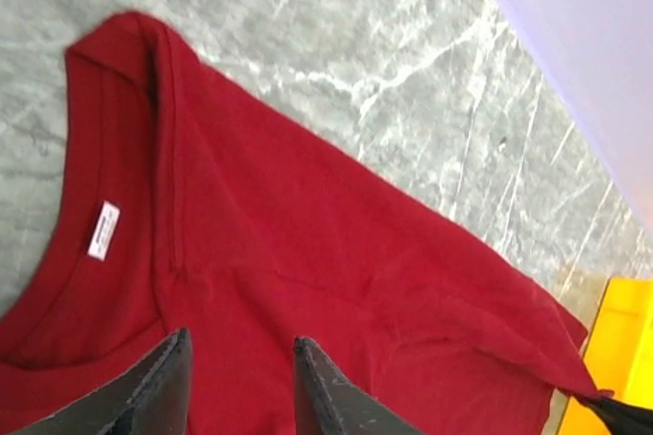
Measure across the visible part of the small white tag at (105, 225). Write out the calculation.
Actual size ~ 2.7 cm
Edges: (95, 256), (112, 205)
Size in the image = sqrt((112 - 95)**2 + (256 - 205)**2) = 54 px
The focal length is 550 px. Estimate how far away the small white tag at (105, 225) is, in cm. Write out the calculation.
Distance from the camera = focal length * actual size / size in the image = 550 * 2.7 / 54 = 27.5 cm
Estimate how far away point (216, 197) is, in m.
0.30
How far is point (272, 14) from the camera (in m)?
0.32
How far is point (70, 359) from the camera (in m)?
0.27
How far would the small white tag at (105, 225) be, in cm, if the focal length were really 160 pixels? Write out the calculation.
Distance from the camera = focal length * actual size / size in the image = 160 * 2.7 / 54 = 8.0 cm
